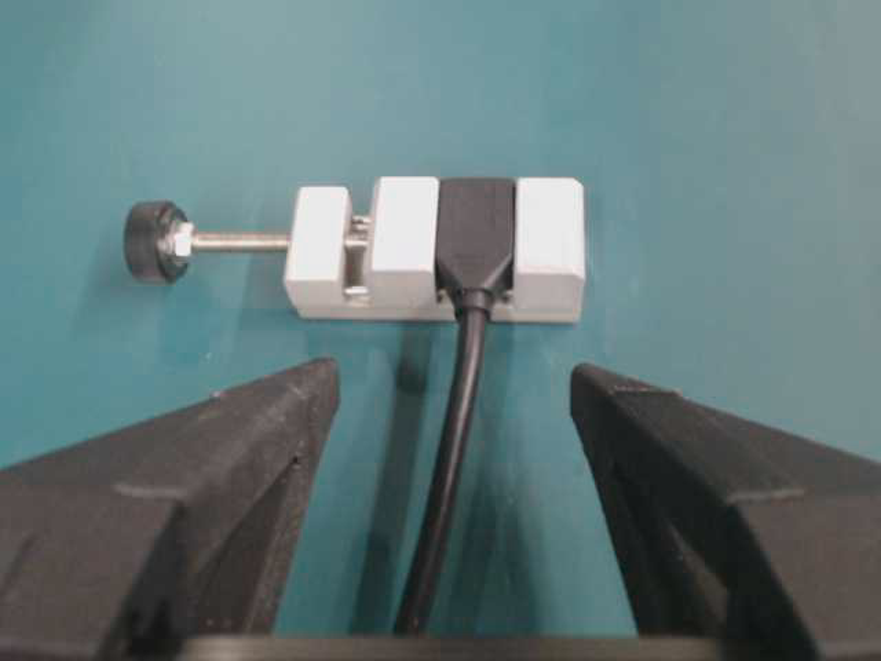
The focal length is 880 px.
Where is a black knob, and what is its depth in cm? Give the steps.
Position in the image: (152, 223)
Endpoints: (155, 201), (155, 282)
Size in pixels = 282 − 201 = 81 px
True size ≈ 1.7 cm
Distance = focal length × true size ÷ size in pixels = 880 × 1.7 ÷ 81 = 18.5 cm
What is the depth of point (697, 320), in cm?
18.7
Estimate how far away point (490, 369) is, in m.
0.184
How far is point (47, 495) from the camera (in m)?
0.078
